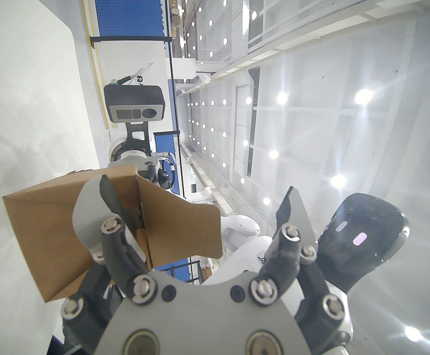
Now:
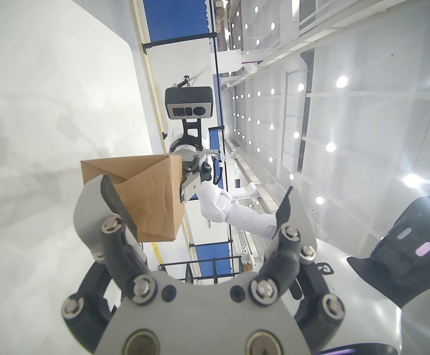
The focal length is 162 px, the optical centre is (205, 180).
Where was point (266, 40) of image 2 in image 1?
[219, 54]
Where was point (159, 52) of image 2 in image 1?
[109, 48]
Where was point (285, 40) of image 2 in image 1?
[235, 56]
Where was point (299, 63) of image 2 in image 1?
[247, 78]
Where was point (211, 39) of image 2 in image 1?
[166, 43]
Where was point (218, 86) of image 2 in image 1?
[173, 92]
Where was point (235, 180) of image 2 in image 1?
[191, 184]
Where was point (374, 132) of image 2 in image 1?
[307, 142]
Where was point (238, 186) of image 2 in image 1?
[194, 191]
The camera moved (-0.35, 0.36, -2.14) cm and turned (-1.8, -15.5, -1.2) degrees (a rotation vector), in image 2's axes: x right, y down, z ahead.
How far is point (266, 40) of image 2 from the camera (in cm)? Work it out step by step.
Same point in image 1: (219, 54)
Lens distortion: too large to triangulate
Depth by eye ≈ 511.1 cm
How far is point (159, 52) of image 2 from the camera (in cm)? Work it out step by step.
Same point in image 1: (109, 48)
Lens distortion: too large to triangulate
Depth by eye ≈ 248.9 cm
